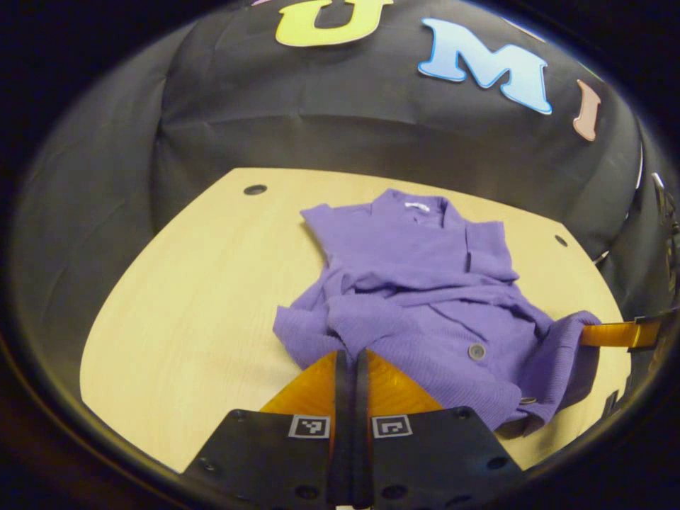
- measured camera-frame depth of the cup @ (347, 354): Not in view
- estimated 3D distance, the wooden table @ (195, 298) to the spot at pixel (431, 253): 14.5 inches
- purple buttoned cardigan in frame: Yes
